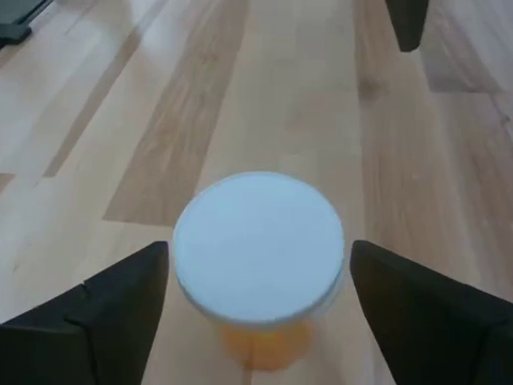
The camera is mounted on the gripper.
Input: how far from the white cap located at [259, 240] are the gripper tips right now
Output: 0.8 in
